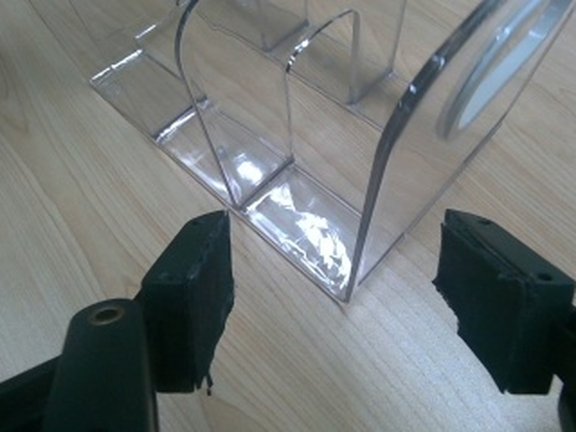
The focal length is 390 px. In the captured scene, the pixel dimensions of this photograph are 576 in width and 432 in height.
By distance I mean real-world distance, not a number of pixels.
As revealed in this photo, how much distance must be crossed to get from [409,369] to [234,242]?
0.362 ft

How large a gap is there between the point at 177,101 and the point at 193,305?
22.6 cm

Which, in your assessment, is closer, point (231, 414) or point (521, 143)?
point (231, 414)

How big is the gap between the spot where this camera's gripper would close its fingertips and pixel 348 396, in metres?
0.101

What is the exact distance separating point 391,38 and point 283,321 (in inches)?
8.41

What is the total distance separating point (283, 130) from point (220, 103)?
5.0 centimetres

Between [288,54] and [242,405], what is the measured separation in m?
0.228

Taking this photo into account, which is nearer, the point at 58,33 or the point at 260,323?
the point at 260,323

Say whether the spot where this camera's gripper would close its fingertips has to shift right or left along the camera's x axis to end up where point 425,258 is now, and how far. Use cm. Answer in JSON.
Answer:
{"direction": "right", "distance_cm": 6.0}

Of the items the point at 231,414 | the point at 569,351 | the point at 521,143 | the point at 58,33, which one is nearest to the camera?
the point at 569,351

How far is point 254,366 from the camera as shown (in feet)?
0.615

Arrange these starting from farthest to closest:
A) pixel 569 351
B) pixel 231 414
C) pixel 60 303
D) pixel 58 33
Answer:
pixel 58 33 → pixel 60 303 → pixel 231 414 → pixel 569 351

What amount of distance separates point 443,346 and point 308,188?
110mm

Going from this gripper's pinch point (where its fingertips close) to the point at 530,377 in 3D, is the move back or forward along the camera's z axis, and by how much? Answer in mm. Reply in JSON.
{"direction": "back", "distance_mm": 41}

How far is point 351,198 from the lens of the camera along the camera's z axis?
0.734ft

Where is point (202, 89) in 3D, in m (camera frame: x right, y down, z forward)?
(-0.059, -0.088, 0.272)

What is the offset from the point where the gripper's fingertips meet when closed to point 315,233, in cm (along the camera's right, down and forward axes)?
(0.3, 0.1, 10.4)

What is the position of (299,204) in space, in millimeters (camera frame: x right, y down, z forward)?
(7, -7, 225)

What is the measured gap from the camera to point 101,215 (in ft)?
0.764

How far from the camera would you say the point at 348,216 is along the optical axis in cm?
21.9

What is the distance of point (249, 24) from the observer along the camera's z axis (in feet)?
0.976

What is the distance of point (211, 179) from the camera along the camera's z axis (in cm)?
23.8

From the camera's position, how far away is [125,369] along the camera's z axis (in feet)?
0.185

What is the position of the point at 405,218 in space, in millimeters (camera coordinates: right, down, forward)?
(65, 2, 213)

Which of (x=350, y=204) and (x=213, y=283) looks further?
(x=350, y=204)

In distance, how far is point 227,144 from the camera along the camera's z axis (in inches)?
9.77

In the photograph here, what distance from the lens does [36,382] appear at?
0.200 ft
